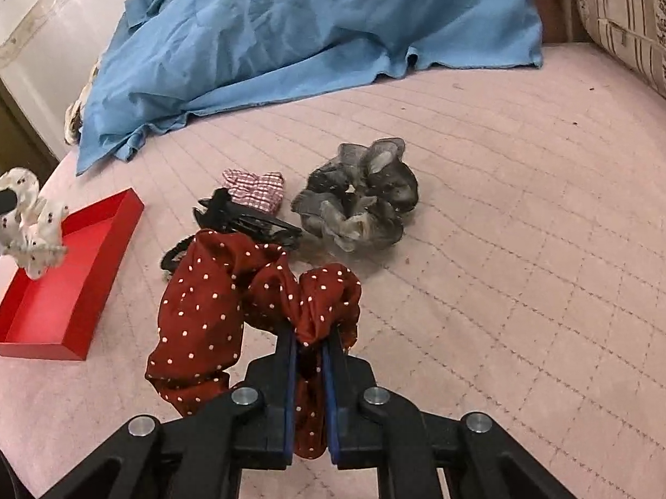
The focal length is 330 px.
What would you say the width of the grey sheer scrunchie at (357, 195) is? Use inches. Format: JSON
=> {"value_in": 3.9}
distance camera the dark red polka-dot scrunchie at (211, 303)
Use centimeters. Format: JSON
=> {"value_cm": 11.3}
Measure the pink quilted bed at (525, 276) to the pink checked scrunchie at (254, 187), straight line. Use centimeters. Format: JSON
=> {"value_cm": 24.5}
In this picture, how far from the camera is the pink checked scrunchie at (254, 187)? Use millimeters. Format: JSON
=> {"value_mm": 313}
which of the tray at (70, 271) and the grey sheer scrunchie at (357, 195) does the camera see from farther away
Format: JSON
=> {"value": "tray"}
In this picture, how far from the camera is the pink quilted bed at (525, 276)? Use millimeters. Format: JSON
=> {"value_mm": 189}
